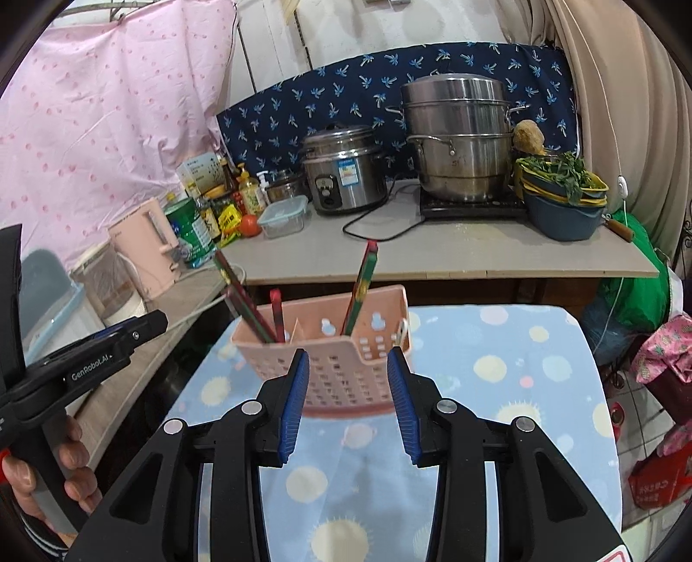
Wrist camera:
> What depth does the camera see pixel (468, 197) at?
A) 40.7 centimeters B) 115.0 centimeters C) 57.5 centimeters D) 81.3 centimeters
C) 57.5 centimeters
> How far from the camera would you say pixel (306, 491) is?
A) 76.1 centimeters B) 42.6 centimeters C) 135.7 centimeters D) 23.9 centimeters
D) 23.9 centimeters
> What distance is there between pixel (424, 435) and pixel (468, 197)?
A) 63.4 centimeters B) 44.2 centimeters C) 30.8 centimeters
A) 63.4 centimeters
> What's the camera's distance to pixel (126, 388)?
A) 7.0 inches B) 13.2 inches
B) 13.2 inches
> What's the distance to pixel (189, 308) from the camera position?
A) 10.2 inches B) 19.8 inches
B) 19.8 inches
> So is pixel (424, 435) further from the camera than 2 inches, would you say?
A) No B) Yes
B) Yes
